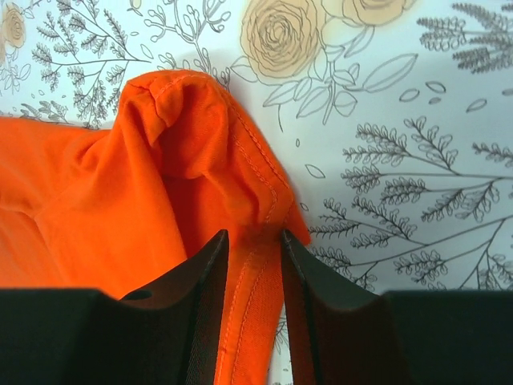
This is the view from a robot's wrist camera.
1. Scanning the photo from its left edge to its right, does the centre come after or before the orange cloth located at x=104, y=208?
after
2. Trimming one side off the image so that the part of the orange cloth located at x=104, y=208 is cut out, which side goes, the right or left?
left
